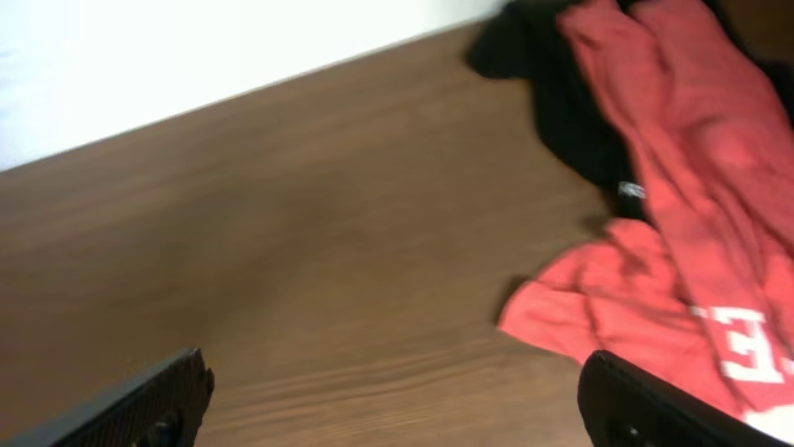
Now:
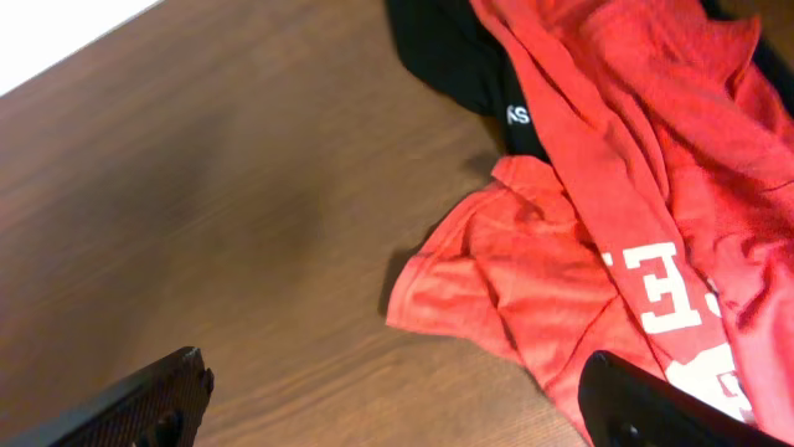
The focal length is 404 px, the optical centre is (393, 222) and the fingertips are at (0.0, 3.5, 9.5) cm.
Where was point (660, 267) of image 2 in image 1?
[747, 328]
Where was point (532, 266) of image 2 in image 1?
[632, 307]
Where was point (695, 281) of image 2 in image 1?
[778, 346]
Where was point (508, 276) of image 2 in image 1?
[609, 312]
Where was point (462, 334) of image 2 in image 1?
[564, 351]
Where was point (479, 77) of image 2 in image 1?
[603, 158]
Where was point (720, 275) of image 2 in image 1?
out of view
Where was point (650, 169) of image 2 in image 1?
[745, 251]
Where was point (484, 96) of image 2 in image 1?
[605, 172]
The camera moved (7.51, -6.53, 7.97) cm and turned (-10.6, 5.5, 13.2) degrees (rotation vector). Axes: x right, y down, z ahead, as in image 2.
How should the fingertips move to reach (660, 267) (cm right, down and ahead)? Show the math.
In image 1: (747, 328)
Lens distortion: small
Without the rotation = (747, 328) rotated by (10.6, -5.5, -13.2) degrees = (685, 175)
Parallax in y = 175 - 267 = -92 px
Pixels from centre = 175 - 222 = -47 px
Depth = (focal length * move down - pixels from centre * move ahead) / parallax = (404 * (-6.53) - (-47) * 7.97) / (-92) = (-2638.12 - (-374.59)) / (-92) = -2263.53 / (-92) = 24.6 cm
Right of the camera ~ 16.5 cm
Down from the camera ~ 2.8 cm
From the fingertips = (right, down, depth) - fingertips = (16.5, 2.8, 24.6) - (0.0, 3.5, 9.5) = (16.5, -0.7, 15.1) cm
Between the fingers? no
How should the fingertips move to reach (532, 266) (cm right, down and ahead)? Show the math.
In image 1: (632, 307)
Lens distortion: small
Without the rotation = (632, 307) rotated by (10.6, -5.5, -13.2) degrees = (584, 181)
Parallax in y = 181 - 266 = -85 px
Pixels from centre = 181 - 222 = -41 px
Depth = (focal length * move down - pixels from centre * move ahead) / parallax = (404 * (-6.53) - (-41) * 7.97) / (-85) = (-2638.12 - (-326.77)) / (-85) = -2311.35 / (-85) = 27.2 cm
Right of the camera = (x - centre x) * depth / focal length = (532 - 393) * 27.2 / 404 = 9.4 cm
Down from the camera = (y - centre y) * depth / focal length = (266 - 222) * 27.2 / 404 = 3.0 cm
From the fingertips = (right, down, depth) - fingertips = (9.4, 3.0, 27.2) - (0.0, 3.5, 9.5) = (9.4, -0.5, 17.7) cm
Between the fingers? no
